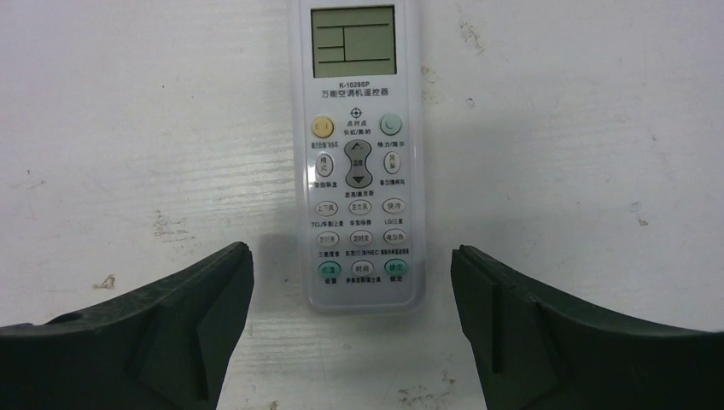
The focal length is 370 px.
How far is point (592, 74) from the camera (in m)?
0.16
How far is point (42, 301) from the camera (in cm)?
16.5
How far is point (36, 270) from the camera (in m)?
0.16
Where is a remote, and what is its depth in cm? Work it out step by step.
Position in the image: (353, 36)
Opposite edges: (295, 158), (422, 154)
Size in the image = √((422 − 295)² + (158 − 154)²) = 127 px
Actual size ≈ 4.8 cm
Depth = focal length × actual size / size in the image = 370 × 4.8 / 127 = 14.0 cm
